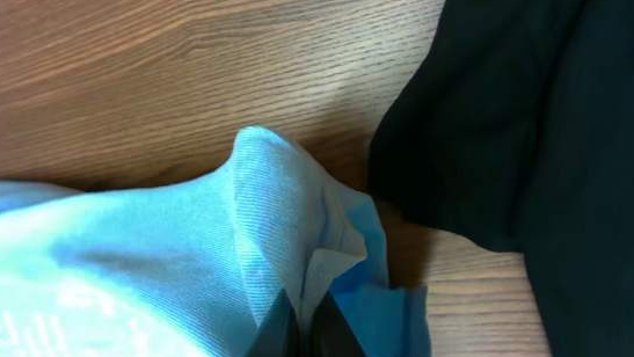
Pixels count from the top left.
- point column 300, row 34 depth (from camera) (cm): 25.7
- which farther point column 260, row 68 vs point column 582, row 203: point column 260, row 68
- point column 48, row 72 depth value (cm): 30.4
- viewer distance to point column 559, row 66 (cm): 21.6
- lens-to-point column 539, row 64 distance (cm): 22.2
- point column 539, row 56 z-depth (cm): 22.1
